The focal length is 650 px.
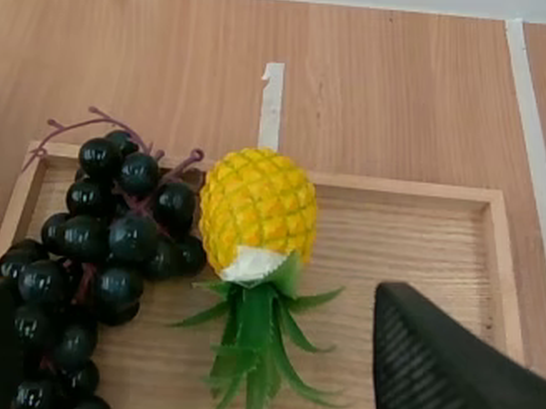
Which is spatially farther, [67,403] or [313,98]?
[313,98]

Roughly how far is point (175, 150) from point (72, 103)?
0.074 meters

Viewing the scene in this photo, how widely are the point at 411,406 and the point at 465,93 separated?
34.8cm

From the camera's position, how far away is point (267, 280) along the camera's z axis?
0.928ft

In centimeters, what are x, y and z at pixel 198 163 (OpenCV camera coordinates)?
(-4.0, -2.3, 35.0)

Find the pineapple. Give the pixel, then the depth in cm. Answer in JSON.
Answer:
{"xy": [258, 223], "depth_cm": 29.1}

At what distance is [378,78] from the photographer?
41.6cm

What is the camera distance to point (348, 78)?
41.4 centimetres

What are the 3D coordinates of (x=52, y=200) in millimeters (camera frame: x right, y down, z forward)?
(-121, -3, 354)

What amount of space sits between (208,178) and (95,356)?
10.1cm

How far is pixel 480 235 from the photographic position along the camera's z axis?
358 mm

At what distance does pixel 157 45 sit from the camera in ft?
1.376

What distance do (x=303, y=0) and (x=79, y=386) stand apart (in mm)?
291

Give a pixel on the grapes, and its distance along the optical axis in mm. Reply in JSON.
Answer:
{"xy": [84, 255], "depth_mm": 291}

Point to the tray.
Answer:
(430, 281)

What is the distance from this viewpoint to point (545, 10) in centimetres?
43.7

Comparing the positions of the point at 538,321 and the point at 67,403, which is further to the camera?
the point at 538,321

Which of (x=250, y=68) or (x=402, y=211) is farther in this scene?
(x=250, y=68)

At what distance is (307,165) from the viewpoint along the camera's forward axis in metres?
0.383

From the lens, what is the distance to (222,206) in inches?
11.73
